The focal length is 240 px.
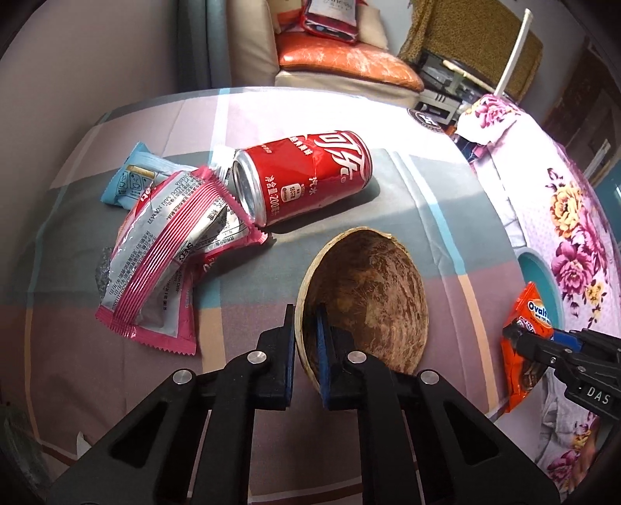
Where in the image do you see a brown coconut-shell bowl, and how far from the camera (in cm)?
(372, 299), 15.4 cm

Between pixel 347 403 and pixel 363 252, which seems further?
pixel 363 252

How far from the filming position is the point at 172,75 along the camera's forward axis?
59.4 cm

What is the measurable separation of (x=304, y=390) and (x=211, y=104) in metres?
0.332

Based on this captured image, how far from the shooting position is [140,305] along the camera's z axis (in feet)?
0.354

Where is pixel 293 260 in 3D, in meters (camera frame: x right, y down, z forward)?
(-0.007, 0.006, 0.168)

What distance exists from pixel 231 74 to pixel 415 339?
0.927 metres

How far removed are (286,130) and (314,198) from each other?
134 mm

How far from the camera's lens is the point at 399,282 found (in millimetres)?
148

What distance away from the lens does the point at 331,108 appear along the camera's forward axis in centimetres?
27.7

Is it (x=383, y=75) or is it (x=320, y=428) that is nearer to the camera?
(x=320, y=428)

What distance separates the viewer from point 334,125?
0.257m

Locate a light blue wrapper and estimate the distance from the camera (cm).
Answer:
(131,175), 14.8 cm

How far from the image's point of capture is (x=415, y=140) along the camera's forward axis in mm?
275

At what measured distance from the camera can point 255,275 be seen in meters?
0.159

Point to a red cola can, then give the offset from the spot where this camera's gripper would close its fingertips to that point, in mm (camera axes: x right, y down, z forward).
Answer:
(306, 179), offset (2, -81, 14)

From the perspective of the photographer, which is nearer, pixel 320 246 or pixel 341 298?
pixel 341 298

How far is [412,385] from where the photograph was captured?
0.224 feet

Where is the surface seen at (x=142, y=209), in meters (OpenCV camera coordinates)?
(-0.092, -0.025, 0.112)

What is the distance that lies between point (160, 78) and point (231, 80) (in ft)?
0.878
